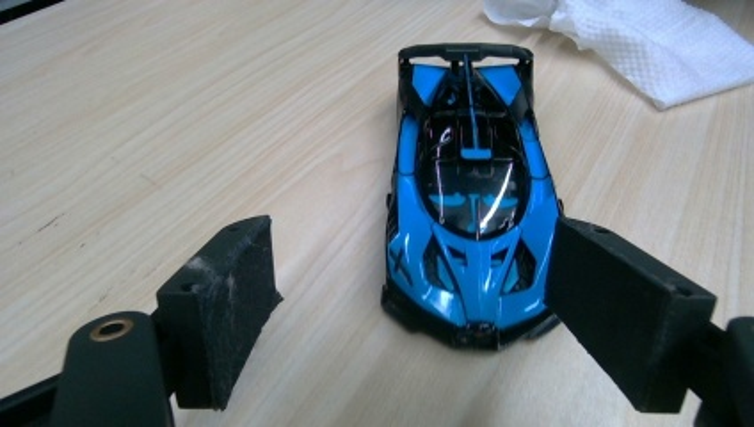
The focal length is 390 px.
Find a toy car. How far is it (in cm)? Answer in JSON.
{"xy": [475, 209], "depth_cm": 14.5}
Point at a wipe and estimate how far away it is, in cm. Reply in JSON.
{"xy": [665, 43], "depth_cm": 24.0}
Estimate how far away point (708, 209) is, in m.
0.170
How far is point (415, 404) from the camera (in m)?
0.126
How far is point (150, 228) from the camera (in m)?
0.178
